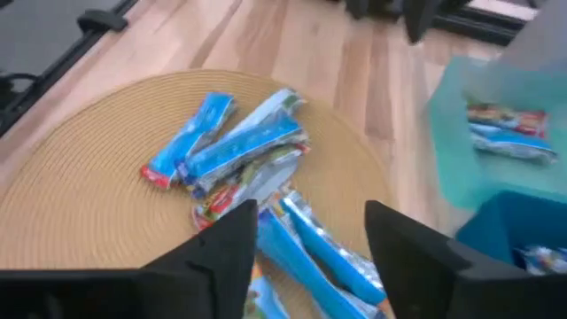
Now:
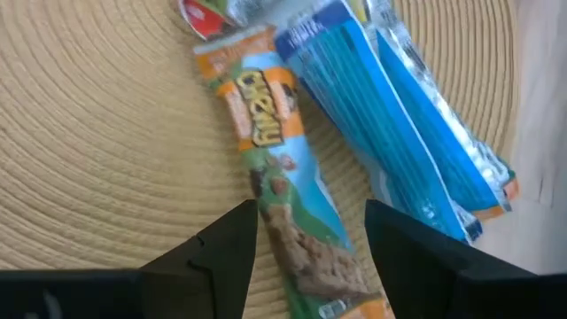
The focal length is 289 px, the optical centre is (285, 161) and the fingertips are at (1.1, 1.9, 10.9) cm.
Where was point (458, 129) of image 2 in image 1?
[344, 254]
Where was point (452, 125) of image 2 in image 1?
[340, 252]
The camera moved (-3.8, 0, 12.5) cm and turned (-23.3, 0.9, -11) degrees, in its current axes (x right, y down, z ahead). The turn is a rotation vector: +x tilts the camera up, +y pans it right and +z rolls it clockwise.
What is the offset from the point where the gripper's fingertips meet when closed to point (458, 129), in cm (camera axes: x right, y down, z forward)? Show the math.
Same point in image 1: (344, 254)
Lens distortion: small
Without the rotation = (344, 254) rotated by (23.3, -0.9, 11) degrees = (330, 143)
Parallax in x = 330 - 458 = -128 px
Pixels from centre = 330 - 285 = 45 px
Depth = (focal length * move right - pixels from centre * move ahead) / parallax = (289 * (-3.8) - 45 * 12.5) / (-128) = (-1098.2 - 562.5) / (-128) = -1660.7 / (-128) = 13.0 cm
Right of the camera = (x - centre x) * depth / focal length = (458 - 285) * 13.0 / 289 = 7.8 cm
Down from the camera = (y - centre y) * depth / focal length = (129 - 161) * 13.0 / 289 = -1.4 cm
From the fingertips = (right, down, depth) - fingertips = (7.8, -1.4, 13.0) - (1.1, 1.9, 10.9) = (6.7, -3.3, 2.1) cm
Between the fingers? no
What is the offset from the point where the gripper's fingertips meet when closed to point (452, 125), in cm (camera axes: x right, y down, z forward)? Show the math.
Same point in image 1: (340, 252)
Lens distortion: small
Without the rotation = (340, 252) rotated by (23.3, -0.9, 11) degrees = (326, 140)
Parallax in x = 326 - 452 = -126 px
Pixels from centre = 326 - 285 = 41 px
Depth = (focal length * move right - pixels from centre * move ahead) / parallax = (289 * (-3.8) - 41 * 12.5) / (-126) = (-1098.2 - 512.5) / (-126) = -1610.7 / (-126) = 12.8 cm
Right of the camera = (x - centre x) * depth / focal length = (452 - 285) * 12.8 / 289 = 7.4 cm
Down from the camera = (y - centre y) * depth / focal length = (125 - 161) * 12.8 / 289 = -1.6 cm
From the fingertips = (right, down, depth) - fingertips = (7.4, -1.6, 12.8) - (1.1, 1.9, 10.9) = (6.3, -3.5, 1.9) cm
Between the fingers? no
